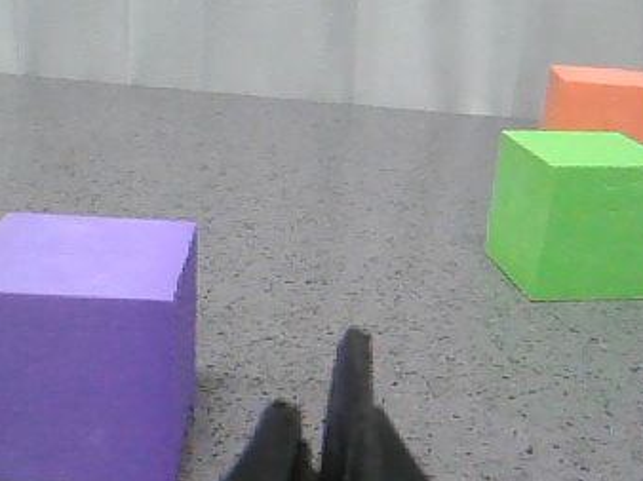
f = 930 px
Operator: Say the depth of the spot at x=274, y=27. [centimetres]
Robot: 74.2
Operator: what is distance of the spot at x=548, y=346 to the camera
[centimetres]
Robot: 36.4
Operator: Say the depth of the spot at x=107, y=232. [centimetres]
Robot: 28.5
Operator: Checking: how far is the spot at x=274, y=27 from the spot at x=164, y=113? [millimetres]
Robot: 122
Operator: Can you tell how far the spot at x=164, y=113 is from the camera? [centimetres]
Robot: 68.7
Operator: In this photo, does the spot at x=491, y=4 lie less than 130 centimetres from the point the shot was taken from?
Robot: yes
